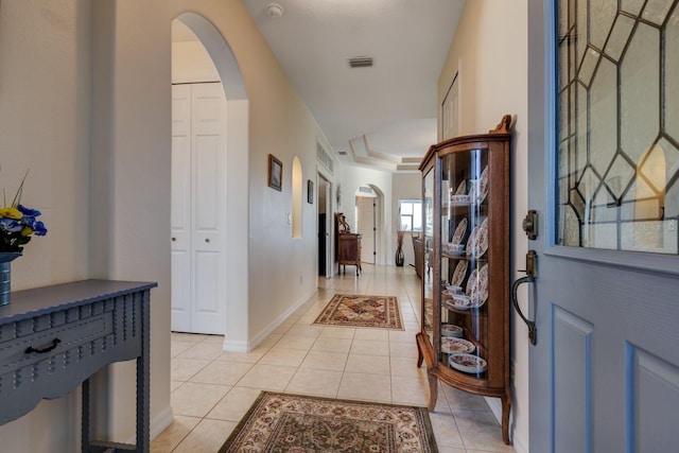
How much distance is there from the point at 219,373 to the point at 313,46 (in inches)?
120

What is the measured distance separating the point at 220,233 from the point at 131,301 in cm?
195

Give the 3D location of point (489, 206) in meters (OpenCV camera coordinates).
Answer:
(0.79, -0.11, 1.63)

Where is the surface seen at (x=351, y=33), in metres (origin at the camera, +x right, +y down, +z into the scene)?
(0.11, -1.79, 2.88)

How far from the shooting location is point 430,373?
1.83 metres

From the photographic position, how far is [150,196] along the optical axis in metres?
1.55

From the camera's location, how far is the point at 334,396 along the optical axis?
1.99m

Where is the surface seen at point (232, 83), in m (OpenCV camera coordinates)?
(-0.89, -1.19, 2.58)

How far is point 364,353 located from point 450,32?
2.99m

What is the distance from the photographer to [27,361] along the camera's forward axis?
828 millimetres

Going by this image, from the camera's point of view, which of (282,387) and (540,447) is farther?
(282,387)

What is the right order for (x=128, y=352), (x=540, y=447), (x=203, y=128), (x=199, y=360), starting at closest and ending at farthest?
(x=540, y=447), (x=128, y=352), (x=199, y=360), (x=203, y=128)

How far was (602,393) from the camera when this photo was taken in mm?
681

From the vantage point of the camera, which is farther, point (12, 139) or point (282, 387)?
point (282, 387)

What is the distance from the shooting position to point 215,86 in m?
3.07

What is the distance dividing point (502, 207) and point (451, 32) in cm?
208

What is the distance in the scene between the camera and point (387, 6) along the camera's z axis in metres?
2.53

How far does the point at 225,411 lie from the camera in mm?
1814

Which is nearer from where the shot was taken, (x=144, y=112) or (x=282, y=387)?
(x=144, y=112)

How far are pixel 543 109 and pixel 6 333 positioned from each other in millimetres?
1576

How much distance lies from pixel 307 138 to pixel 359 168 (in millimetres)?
4499

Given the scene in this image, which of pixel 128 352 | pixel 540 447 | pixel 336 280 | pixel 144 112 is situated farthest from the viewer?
pixel 336 280

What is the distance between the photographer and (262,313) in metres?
3.04
